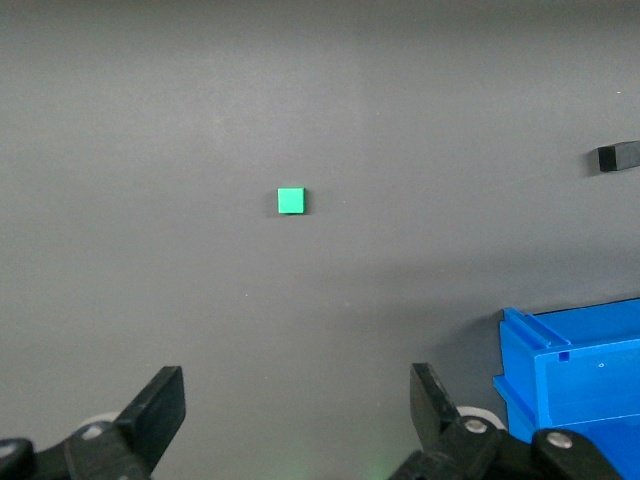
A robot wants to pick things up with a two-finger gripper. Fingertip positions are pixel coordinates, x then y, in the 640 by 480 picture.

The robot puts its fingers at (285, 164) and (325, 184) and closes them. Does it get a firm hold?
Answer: No

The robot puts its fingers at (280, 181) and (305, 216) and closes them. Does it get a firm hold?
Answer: Yes

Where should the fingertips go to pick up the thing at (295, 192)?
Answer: [[274, 199], [311, 199]]

